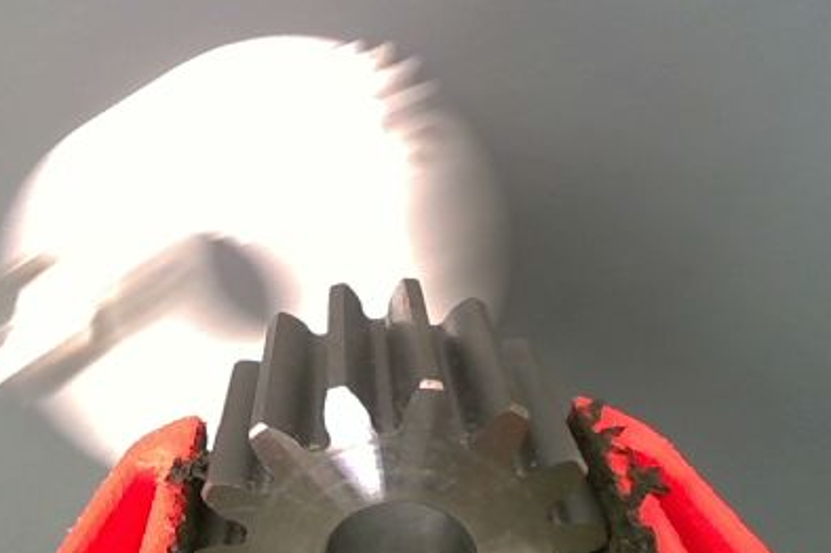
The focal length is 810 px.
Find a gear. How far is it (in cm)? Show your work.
Pixel: (397, 539)
Endpoints: (207, 545), (573, 446)
Span in pixels = √((573 − 207)² + (545 − 446)²) = 379 px
Physical span ≈ 3.7 cm
Depth = focal length × physical span ÷ span in pixels = 810 × 3.7 ÷ 379 = 7.9 cm
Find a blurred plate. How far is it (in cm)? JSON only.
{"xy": [256, 241], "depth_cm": 23.7}
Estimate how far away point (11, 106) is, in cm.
23.4
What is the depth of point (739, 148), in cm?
24.1
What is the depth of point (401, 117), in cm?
23.5
